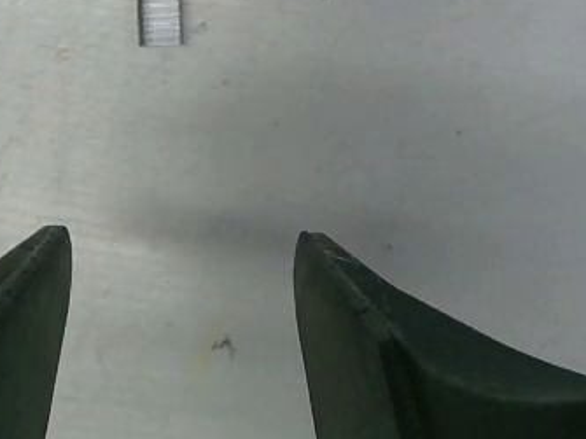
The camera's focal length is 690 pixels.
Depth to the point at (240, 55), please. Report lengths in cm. 20.4 cm, roughly.
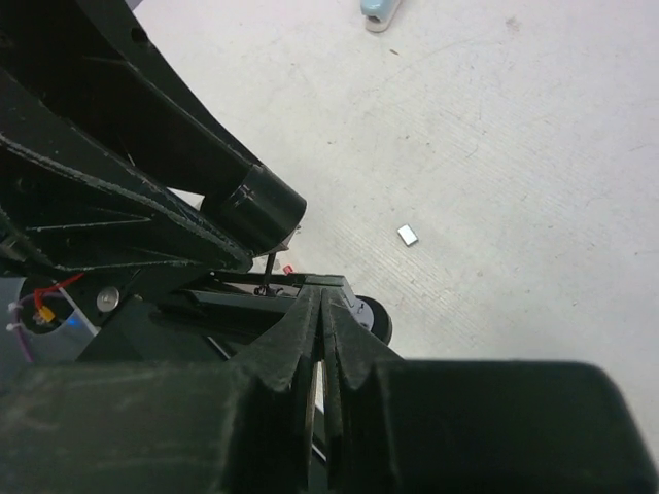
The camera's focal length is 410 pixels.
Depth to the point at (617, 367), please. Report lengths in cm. 32.7 cm, roughly.
